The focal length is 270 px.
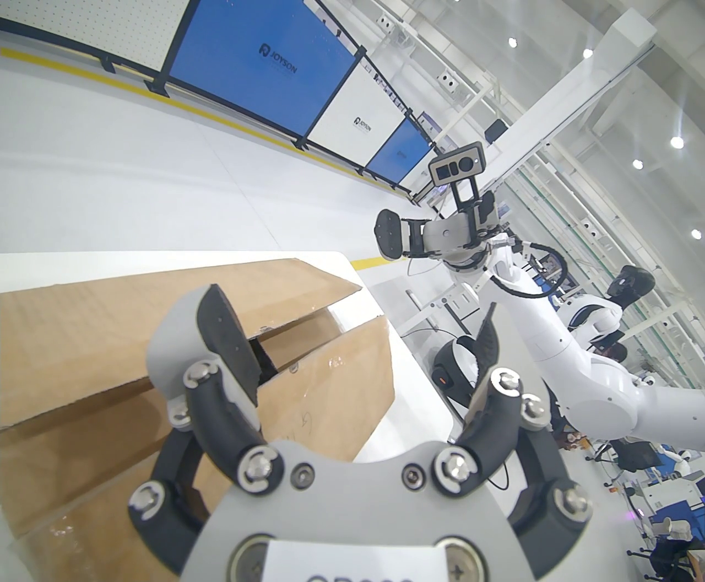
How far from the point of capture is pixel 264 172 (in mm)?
2095

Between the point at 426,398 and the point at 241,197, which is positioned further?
the point at 241,197

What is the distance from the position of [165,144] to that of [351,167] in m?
2.93

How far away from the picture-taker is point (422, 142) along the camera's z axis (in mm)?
4438

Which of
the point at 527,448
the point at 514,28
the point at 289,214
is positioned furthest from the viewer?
the point at 514,28

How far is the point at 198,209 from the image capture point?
4.485ft

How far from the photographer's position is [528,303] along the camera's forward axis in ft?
1.24

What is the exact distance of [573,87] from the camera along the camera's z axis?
4.49 m

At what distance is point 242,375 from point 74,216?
1340 mm

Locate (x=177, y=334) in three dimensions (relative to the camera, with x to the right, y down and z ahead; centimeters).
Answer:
(-5.7, 1.4, 8.1)

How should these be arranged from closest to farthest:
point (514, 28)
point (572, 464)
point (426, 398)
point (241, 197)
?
1. point (426, 398)
2. point (241, 197)
3. point (572, 464)
4. point (514, 28)

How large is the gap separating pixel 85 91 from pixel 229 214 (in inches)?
38.32

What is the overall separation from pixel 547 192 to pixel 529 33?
3.12 metres

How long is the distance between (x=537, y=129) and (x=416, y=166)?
2.64 metres

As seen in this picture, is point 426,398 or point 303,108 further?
point 303,108

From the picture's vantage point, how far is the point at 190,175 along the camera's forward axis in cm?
147.9

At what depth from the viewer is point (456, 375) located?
5.925 feet

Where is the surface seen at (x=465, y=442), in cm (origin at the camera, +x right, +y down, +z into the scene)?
(2.8, 4.0, 6.8)

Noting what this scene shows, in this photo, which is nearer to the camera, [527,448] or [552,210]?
[527,448]

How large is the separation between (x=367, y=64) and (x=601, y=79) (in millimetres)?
4618

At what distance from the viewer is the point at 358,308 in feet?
2.36

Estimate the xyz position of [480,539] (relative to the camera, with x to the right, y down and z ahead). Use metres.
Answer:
(0.024, 0.050, 0.049)

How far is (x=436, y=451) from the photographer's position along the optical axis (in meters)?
0.06
